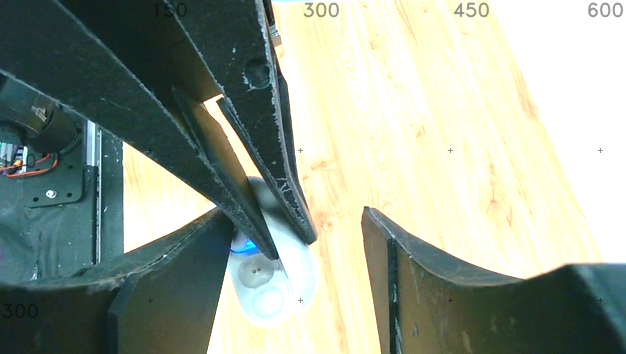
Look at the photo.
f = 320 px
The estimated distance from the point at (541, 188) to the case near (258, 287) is 55.9cm.
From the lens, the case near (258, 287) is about 14.4cm away.
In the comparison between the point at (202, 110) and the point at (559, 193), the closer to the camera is the point at (202, 110).
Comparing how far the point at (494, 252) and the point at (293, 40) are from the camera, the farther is the point at (293, 40).
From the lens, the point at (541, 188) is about 52.3cm away.
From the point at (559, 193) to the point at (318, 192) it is 40.8cm.
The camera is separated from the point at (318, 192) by 47.5cm.
